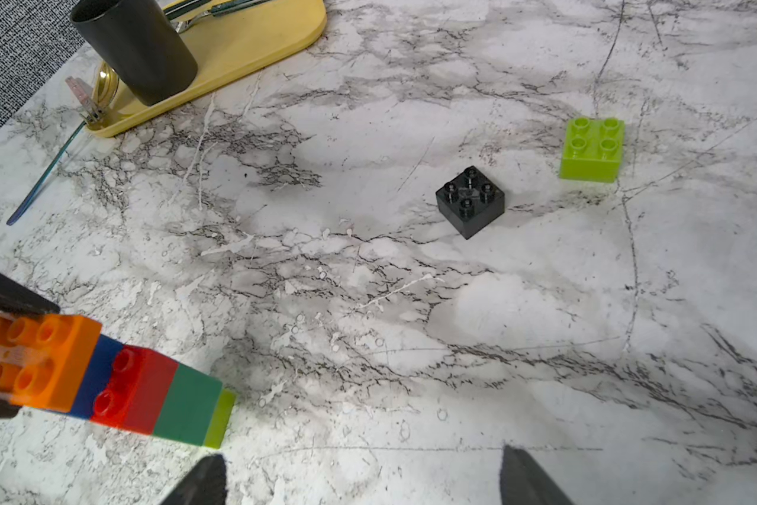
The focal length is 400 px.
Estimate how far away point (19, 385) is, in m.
0.15
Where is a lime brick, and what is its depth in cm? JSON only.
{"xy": [593, 140], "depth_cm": 25.0}
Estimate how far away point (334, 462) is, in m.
0.22
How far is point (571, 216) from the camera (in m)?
0.25
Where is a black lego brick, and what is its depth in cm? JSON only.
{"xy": [470, 199], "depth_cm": 25.4}
